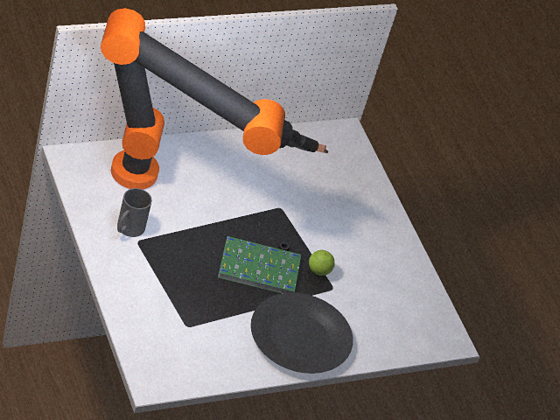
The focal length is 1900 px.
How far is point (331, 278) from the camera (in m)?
5.045
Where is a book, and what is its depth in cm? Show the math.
Pixel: (259, 266)
Endpoints: (222, 256), (296, 275)
Size in the image = √((296 − 222)² + (275 − 256)²) = 76 px
Actual size ≈ 20.0 cm
Depth = focal length × actual size / size in the image = 1900 × 20.0 / 76 = 500.0 cm
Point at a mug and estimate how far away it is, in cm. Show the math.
Pixel: (134, 213)
Endpoints: (129, 235), (139, 189)
Size in the image = √((139 − 129)² + (235 − 189)²) = 47 px
Actual size ≈ 12.4 cm
Depth = focal length × actual size / size in the image = 1900 × 12.4 / 47 = 501.3 cm
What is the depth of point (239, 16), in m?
5.061
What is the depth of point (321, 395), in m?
5.895
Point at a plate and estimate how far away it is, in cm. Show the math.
Pixel: (302, 332)
Endpoints: (256, 310), (347, 356)
Size in the image = √((347 − 256)² + (356 − 310)²) = 102 px
Actual size ≈ 26.3 cm
Depth = focal length × actual size / size in the image = 1900 × 26.3 / 102 = 489.9 cm
